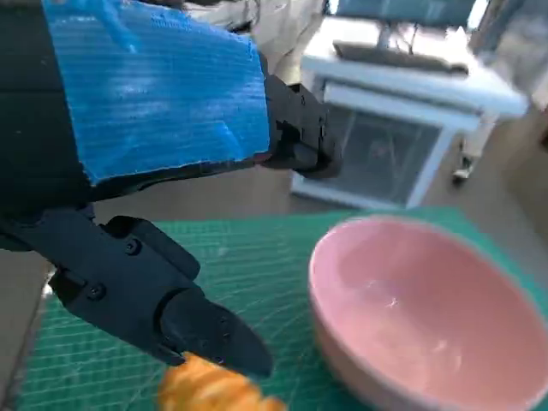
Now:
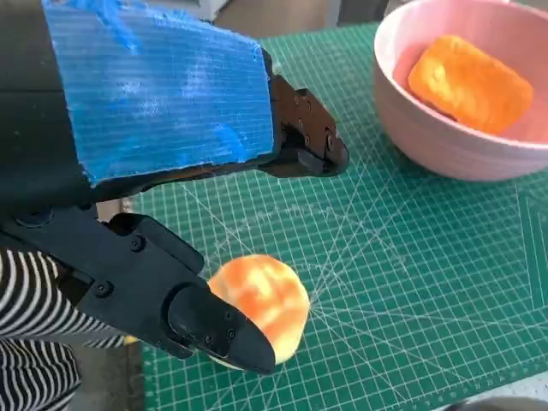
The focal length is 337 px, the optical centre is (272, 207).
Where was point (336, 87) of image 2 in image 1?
[276, 279]
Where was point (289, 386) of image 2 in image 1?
out of view
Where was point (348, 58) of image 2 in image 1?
[291, 248]
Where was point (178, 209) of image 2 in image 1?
out of view
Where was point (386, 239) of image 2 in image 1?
out of view
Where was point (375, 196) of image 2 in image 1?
out of view
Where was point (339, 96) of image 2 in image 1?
[277, 291]
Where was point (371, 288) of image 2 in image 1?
out of view
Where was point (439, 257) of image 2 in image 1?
out of view
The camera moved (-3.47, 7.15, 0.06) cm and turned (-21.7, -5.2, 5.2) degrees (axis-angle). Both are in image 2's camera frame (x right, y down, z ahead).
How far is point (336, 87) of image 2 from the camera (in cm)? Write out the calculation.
In image 1: (276, 279)
Lens distortion: small
Corrected for the turn = (276, 279) rotated by (21.7, 5.2, -5.2) degrees = (308, 148)
Shift in y = 148 − 87 = 61 px
Pixels from centre = 148 − 207 = -59 px
Depth = (focal length × move down − pixels from centre × move ahead) / shift = (337 × 7.15 − (-59) × 0.06) / 61 = (2409.55 − (-3.54)) / 61 = 2413.09 / 61 = 39.6 cm
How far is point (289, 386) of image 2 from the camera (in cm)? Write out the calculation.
In image 1: out of view, so can't triangulate
Depth by eye ≈ 22.7 cm
